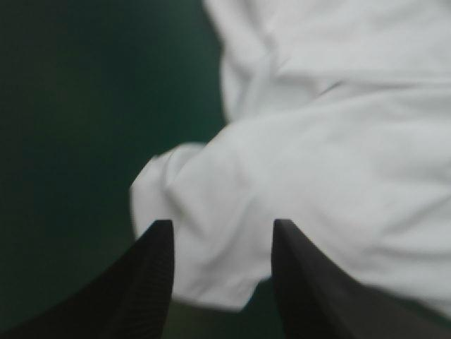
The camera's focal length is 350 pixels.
TCP to the T-shirt @ 303,162 along tool axis	14cm
the T-shirt @ 303,162 side relative to gripper (left/right)	right
